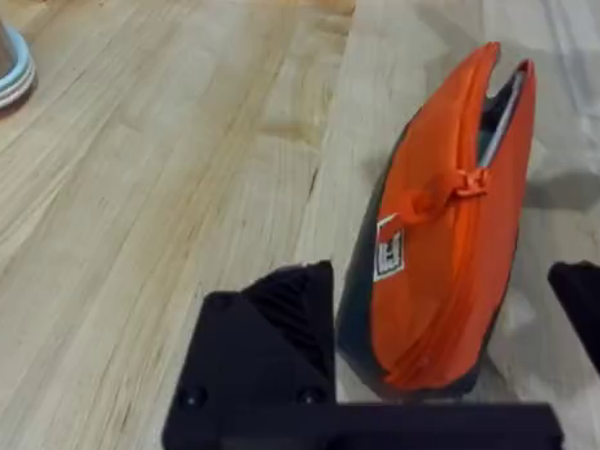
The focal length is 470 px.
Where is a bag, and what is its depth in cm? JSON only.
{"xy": [427, 274], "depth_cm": 21.2}
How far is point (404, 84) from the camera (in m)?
0.403
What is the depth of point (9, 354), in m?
0.213
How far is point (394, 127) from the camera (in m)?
0.368
